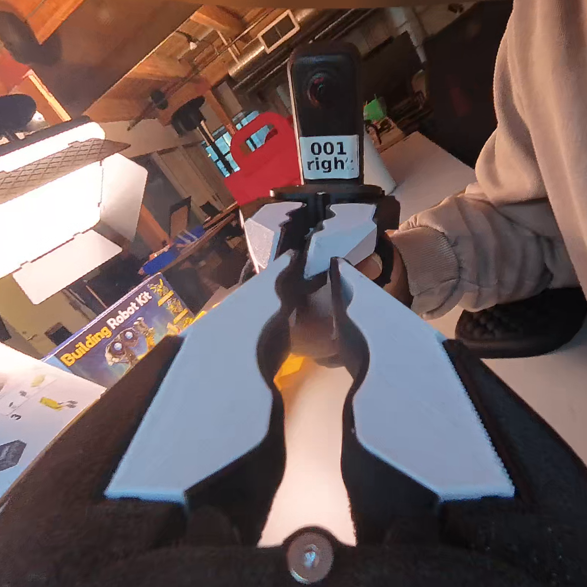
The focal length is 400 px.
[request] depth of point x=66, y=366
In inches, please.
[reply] It's about 26.0 inches away.
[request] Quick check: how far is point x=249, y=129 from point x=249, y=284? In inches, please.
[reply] Around 42.0 inches.
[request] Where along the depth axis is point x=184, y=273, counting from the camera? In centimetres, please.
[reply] It's about 340.0 centimetres away.
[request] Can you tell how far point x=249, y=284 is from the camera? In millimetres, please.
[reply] Estimated at 118 millimetres.
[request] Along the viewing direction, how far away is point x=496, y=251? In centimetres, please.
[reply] It's about 35.9 centimetres away.
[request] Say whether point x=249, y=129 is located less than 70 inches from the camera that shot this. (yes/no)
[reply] yes
